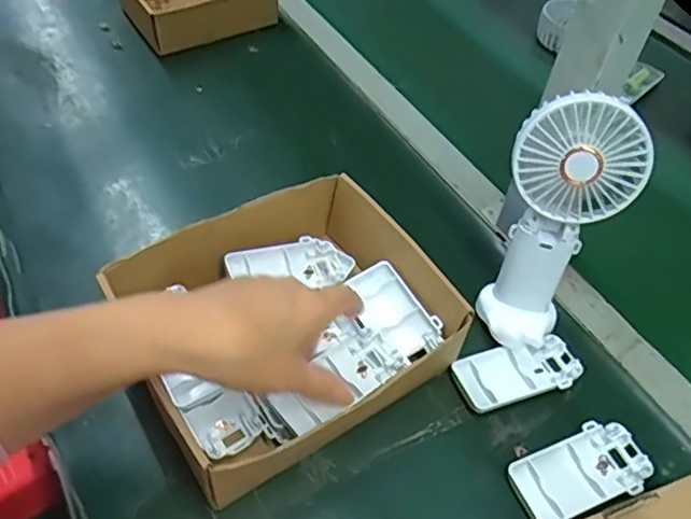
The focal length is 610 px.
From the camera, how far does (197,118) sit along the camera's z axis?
26.73 inches

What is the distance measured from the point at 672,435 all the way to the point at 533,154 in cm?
23.2

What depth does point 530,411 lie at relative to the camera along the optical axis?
45.6cm

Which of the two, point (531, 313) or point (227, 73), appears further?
point (227, 73)

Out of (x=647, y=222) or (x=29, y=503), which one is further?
(x=647, y=222)

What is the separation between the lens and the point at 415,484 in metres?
0.420

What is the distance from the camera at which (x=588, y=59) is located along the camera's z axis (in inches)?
16.31

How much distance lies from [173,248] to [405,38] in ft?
2.264

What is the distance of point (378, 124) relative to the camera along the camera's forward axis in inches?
25.07

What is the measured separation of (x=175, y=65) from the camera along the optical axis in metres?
0.727

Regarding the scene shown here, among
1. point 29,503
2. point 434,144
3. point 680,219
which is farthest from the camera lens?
point 680,219

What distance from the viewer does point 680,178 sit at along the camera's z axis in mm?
755

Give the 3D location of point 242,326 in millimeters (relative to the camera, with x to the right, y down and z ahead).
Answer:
(-56, 37, 333)

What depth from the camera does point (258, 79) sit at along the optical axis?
706 millimetres

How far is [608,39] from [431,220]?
1.030ft

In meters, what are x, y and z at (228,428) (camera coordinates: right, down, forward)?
(-0.082, 0.118, 0.428)

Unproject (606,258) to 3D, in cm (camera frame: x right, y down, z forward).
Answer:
(35.3, -0.1, 82.8)

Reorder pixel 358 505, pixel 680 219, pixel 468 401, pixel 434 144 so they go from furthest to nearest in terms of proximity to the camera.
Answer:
pixel 680 219, pixel 434 144, pixel 468 401, pixel 358 505

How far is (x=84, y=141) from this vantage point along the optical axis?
2.107ft

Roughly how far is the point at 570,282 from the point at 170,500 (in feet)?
1.214

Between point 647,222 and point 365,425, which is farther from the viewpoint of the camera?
point 647,222

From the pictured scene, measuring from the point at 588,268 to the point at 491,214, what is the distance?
0.335m

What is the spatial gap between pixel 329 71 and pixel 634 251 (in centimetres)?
46.2
